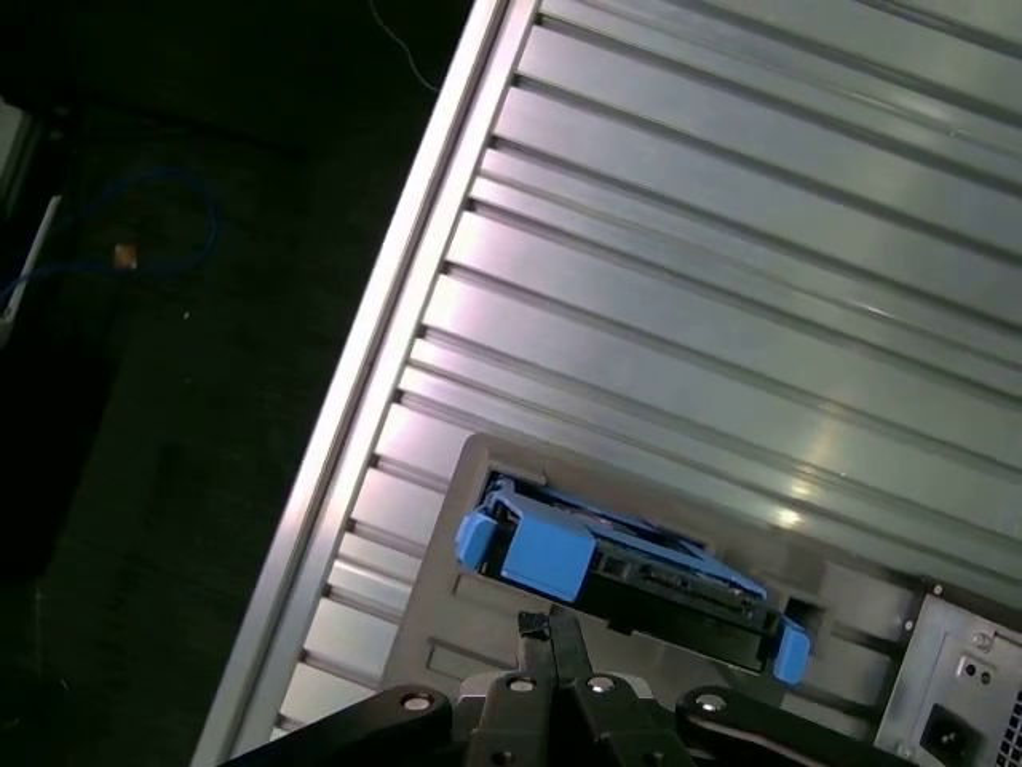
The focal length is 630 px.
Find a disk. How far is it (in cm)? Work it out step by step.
Pixel: (655, 579)
Opposite edges: (468, 514), (809, 639)
Span in the image = sqrt((809 - 468)^2 + (639 - 514)^2) = 363 px
Physical span: about 11.5 cm
Distance from the camera = focal length * physical span / span in the image = 630 * 11.5 / 363 = 20.0 cm
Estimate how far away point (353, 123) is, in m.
1.199
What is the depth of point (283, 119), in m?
1.202
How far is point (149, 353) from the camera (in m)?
1.186
